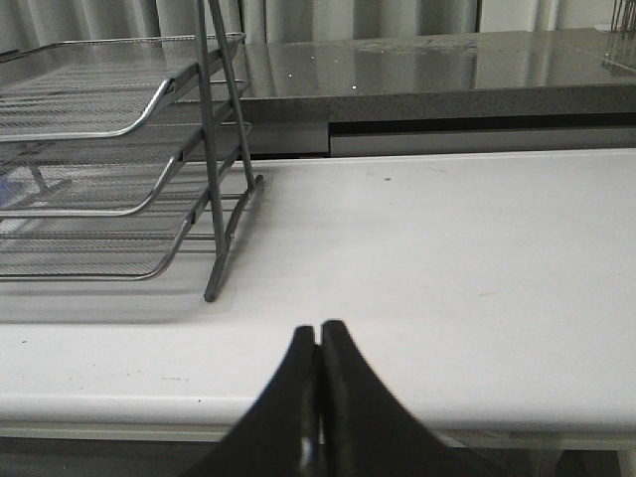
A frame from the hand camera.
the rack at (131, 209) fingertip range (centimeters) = 30.1
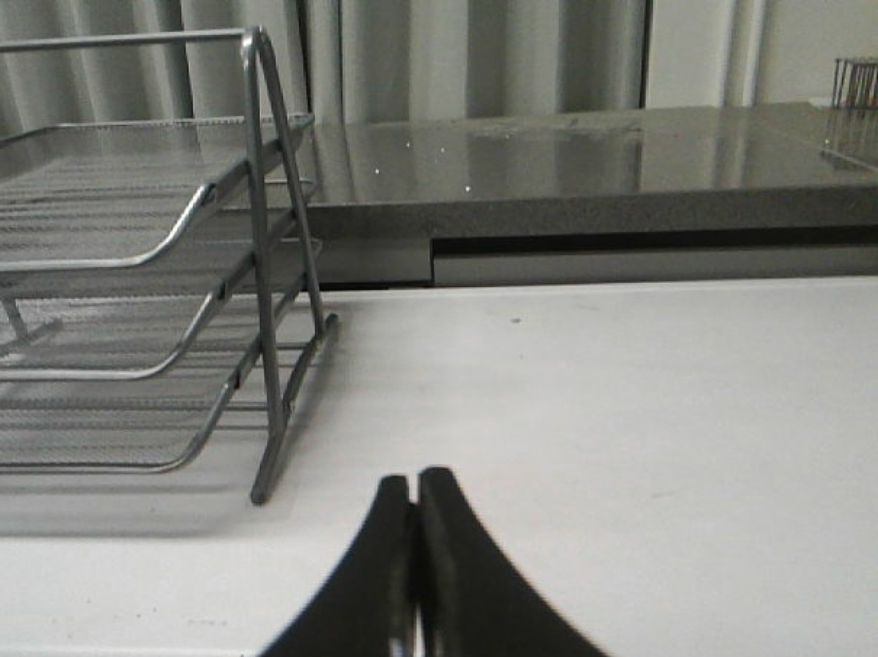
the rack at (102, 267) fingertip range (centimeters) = 31.4
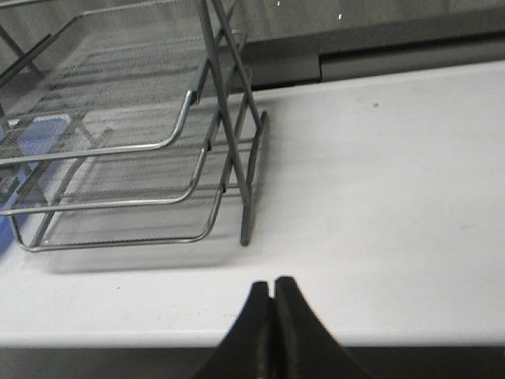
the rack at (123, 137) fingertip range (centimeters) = 34.3
